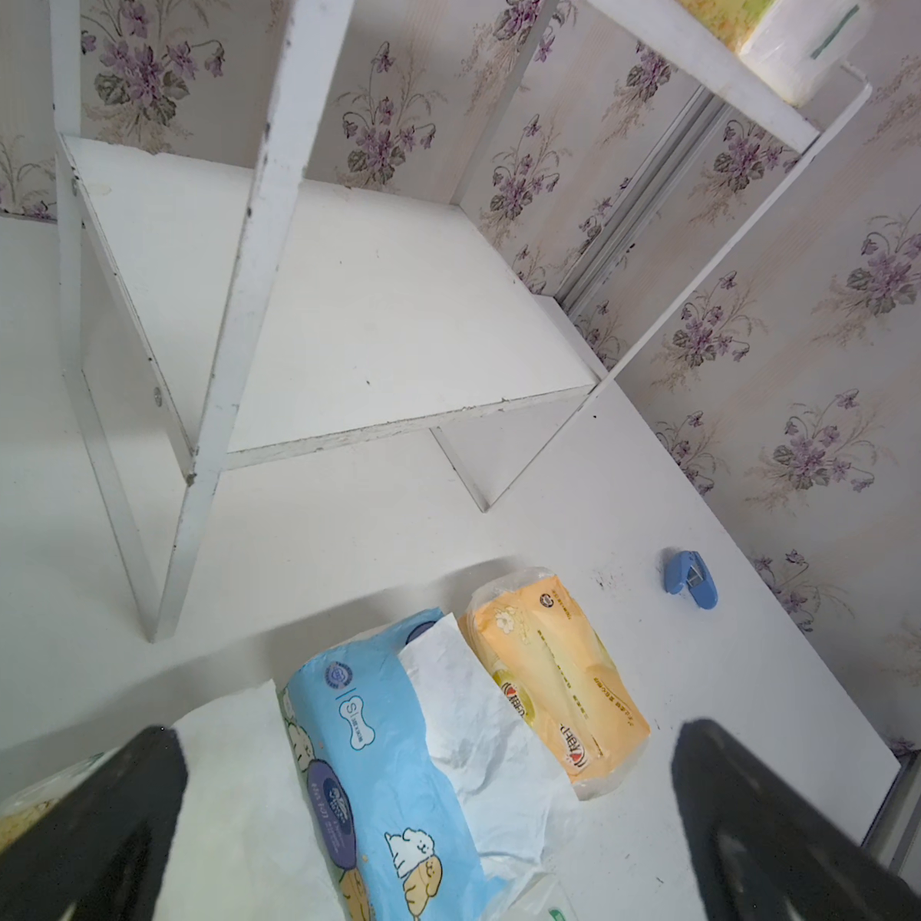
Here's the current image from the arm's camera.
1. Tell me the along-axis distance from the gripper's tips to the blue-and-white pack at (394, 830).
8.1 cm
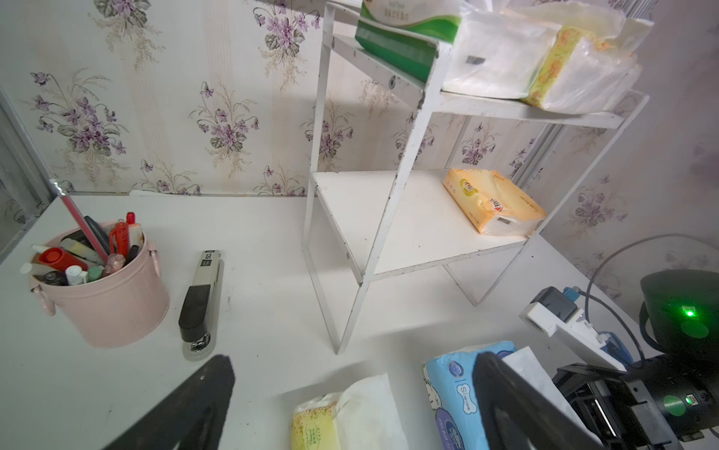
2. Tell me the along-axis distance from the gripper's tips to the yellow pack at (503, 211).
26.4 cm
